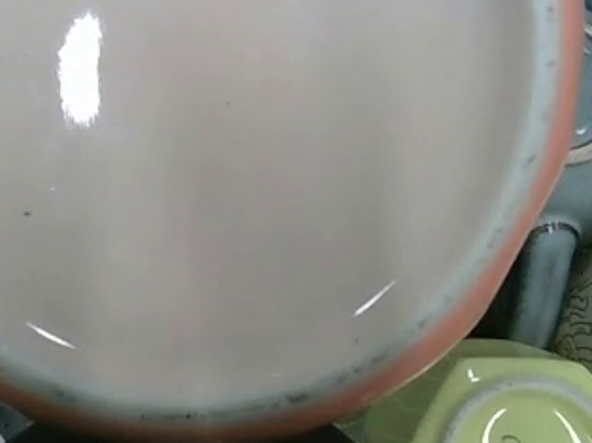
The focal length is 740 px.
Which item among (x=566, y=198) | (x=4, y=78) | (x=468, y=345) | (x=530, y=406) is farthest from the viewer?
(x=566, y=198)

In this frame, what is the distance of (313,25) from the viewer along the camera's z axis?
72mm

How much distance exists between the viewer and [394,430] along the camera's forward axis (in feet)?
0.656

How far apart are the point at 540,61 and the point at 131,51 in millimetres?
39

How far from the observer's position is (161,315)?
71 mm

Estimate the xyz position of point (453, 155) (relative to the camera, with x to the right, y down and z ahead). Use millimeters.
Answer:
(15, -6, 74)

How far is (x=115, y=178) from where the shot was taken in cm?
7.0

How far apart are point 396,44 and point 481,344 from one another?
0.503 feet

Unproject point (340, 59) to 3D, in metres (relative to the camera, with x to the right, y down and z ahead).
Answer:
(0.004, -0.015, 0.072)

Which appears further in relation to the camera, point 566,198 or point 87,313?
point 566,198

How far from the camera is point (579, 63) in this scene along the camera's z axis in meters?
0.077

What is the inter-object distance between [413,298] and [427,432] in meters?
0.124

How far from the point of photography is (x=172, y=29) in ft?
0.230

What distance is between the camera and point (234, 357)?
0.072 m

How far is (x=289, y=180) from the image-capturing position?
72 mm

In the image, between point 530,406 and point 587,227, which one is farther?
point 587,227

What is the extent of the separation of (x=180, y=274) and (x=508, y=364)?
0.143m

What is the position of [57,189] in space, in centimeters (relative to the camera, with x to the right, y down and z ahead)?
(-2.3, -0.3, 7.0)

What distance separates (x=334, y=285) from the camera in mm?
73

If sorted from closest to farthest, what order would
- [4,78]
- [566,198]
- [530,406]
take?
1. [4,78]
2. [530,406]
3. [566,198]

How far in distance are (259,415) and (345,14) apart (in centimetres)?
4.0

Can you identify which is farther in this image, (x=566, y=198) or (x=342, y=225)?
(x=566, y=198)
